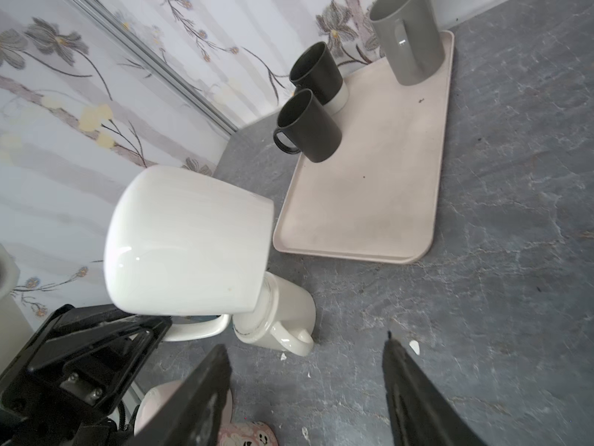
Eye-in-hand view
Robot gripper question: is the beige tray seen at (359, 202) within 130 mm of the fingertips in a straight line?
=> No.
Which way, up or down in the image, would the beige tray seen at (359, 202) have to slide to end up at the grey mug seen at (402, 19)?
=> up
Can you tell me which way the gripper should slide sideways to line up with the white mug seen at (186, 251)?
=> left
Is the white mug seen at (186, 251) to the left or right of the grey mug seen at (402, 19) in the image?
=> left
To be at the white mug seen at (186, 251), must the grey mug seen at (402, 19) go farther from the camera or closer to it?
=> closer
